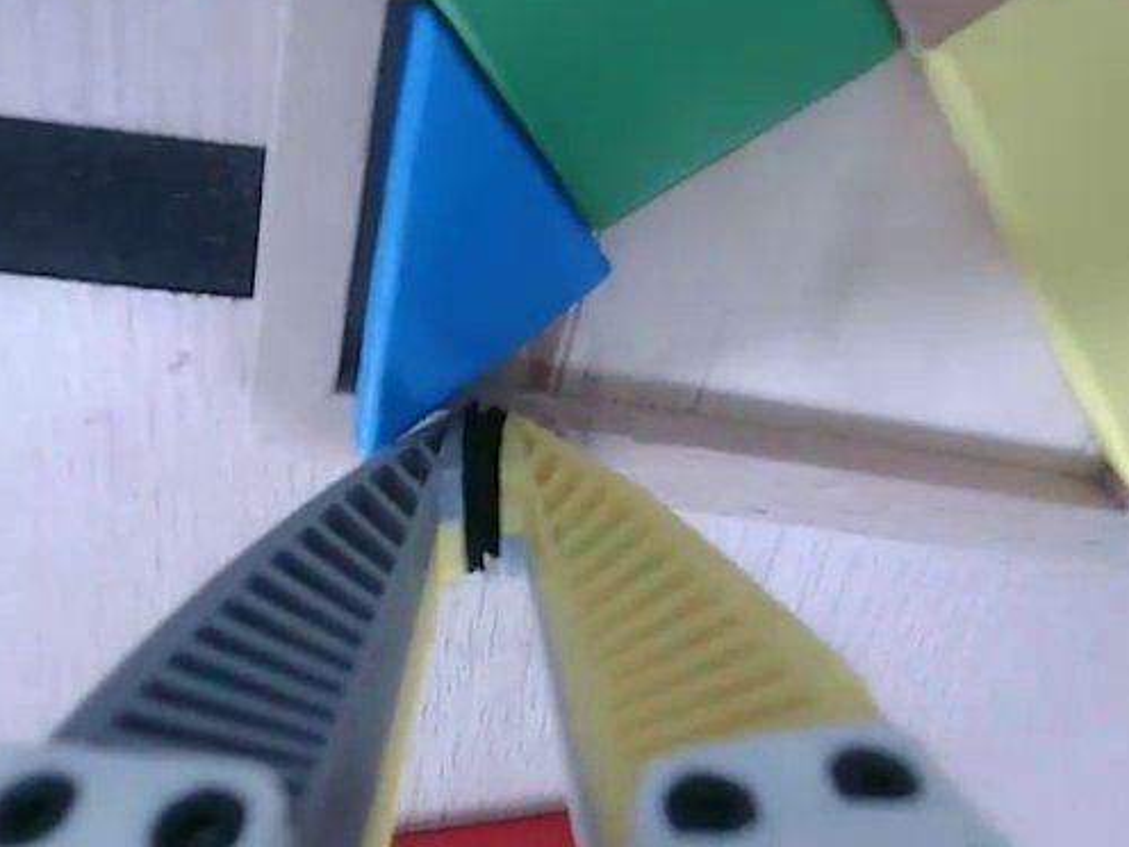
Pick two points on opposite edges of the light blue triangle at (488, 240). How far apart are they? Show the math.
Physical size: about 2.4 cm
Opposite edges: (373, 226), (601, 254)
Size in the image = sqrt((601 - 373)^2 + (254 - 226)^2) = 230 px
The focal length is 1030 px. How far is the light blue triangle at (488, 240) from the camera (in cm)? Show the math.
Distance from the camera = focal length * physical size / size in the image = 1030 * 2.4 / 230 = 10.7 cm
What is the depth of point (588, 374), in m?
0.12
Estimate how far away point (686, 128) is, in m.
0.10
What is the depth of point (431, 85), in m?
0.10
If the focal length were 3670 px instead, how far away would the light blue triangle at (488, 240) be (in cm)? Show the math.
Distance from the camera = focal length * physical size / size in the image = 3670 * 2.4 / 230 = 38.3 cm
